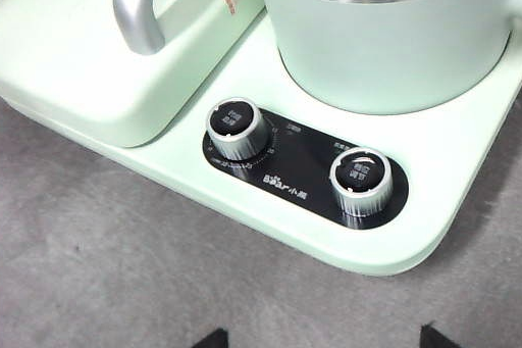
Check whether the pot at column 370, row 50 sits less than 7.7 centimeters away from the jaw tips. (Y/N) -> N
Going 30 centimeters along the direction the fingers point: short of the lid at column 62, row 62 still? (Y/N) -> N
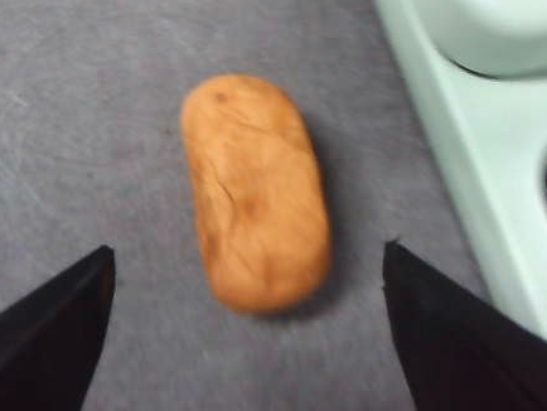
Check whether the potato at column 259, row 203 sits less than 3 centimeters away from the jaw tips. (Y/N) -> N
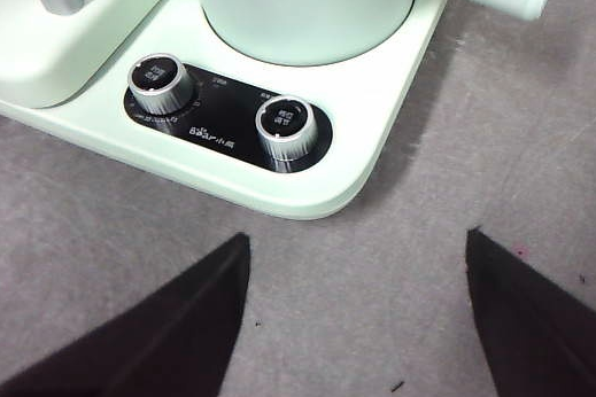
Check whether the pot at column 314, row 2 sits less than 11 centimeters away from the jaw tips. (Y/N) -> N
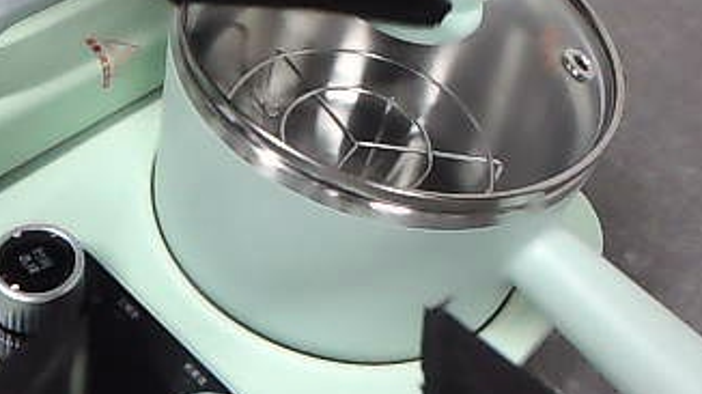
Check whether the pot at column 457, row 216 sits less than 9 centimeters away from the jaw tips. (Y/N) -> N
